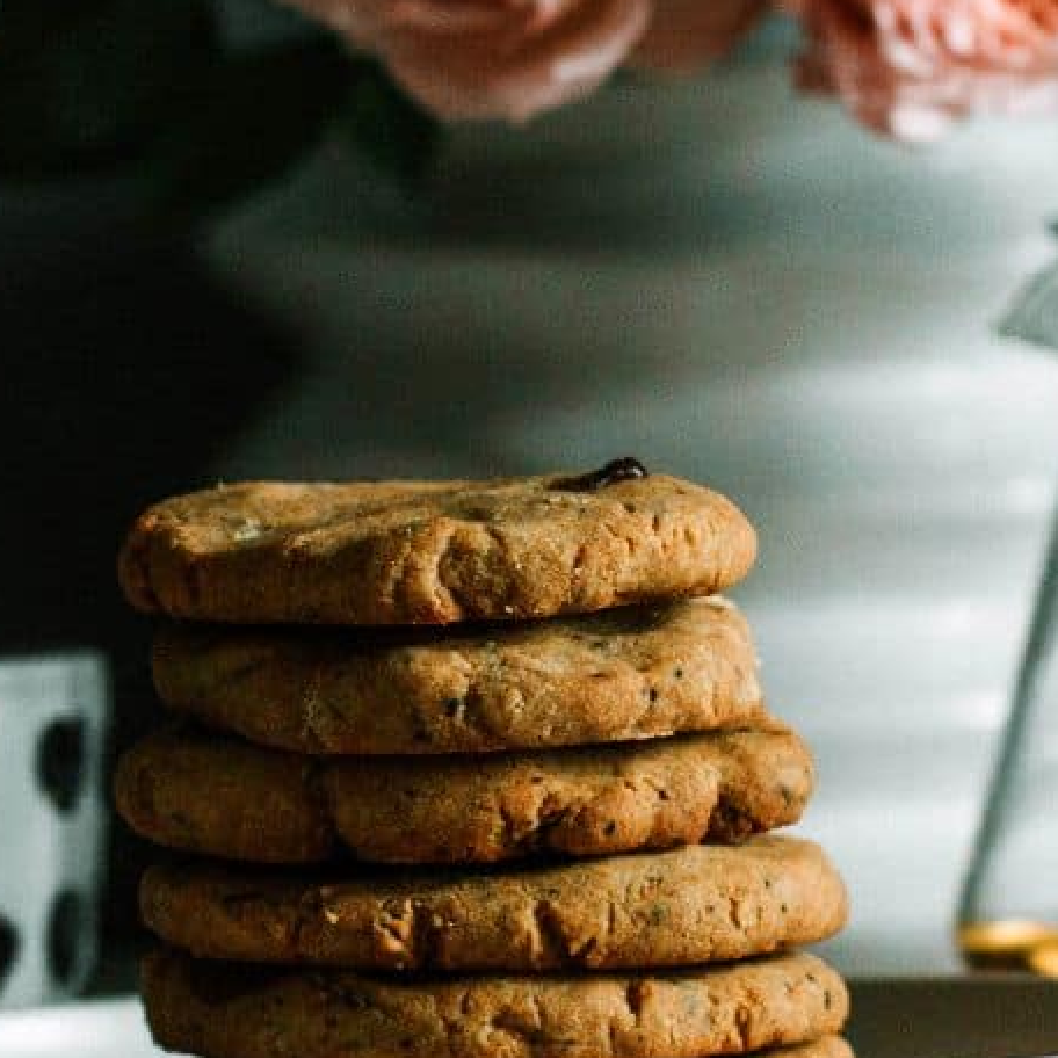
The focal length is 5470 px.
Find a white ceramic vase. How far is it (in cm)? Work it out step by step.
Position in the image: (738, 388)
Edges: (330, 154), (1022, 595)
Size in the image = √((1022 − 330)² + (595 − 154)²) = 821 px
Physical size ≈ 12.3 cm
Depth = focal length × physical size ÷ size in the image = 5470 × 12.3 ÷ 821 = 82.0 cm
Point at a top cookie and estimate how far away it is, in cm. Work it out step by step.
Position in the image: (432, 548)
Edges: (121, 564), (750, 537)
Size in the image = √((750 − 121)² + (564 − 537)²) = 630 px
Physical size ≈ 6.9 cm
Depth = focal length × physical size ÷ size in the image = 5470 × 6.9 ÷ 630 = 59.9 cm
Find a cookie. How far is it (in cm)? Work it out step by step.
Position in the image: (504, 912)
Edges: (142, 919), (845, 901)
Size in the image = √((845 − 142)² + (919 − 901)²) = 703 px
Physical size ≈ 7.6 cm
Depth = focal length × physical size ÷ size in the image = 5470 × 7.6 ÷ 703 = 59.1 cm
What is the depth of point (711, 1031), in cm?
59.1
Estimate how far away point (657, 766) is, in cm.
59.6
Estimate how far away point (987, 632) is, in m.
0.816
